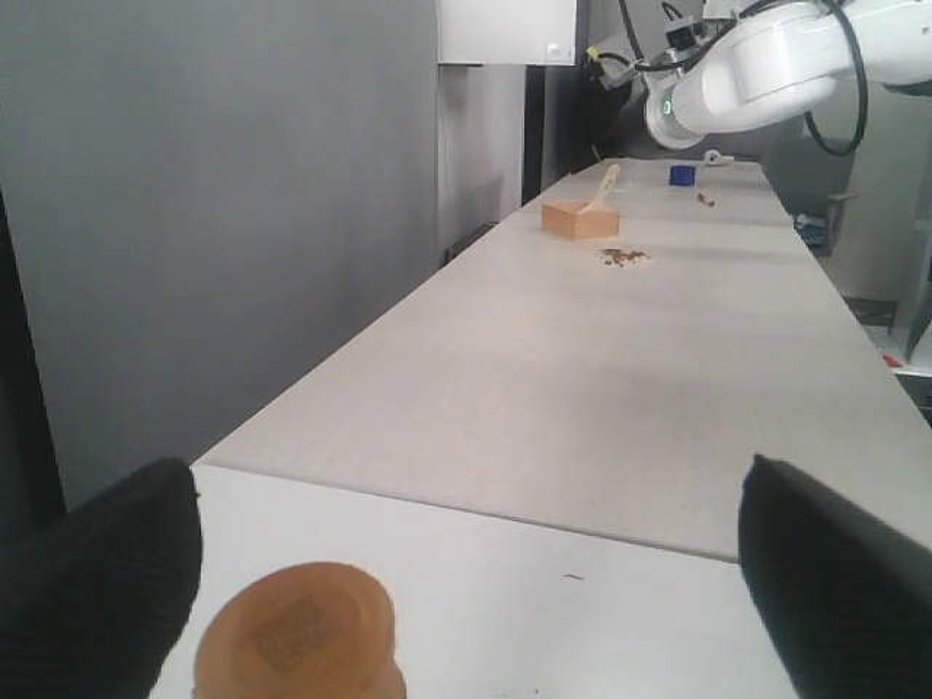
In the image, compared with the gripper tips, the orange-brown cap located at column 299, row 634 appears lower.
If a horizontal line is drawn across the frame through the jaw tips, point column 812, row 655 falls below it.
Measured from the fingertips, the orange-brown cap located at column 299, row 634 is 5cm away.
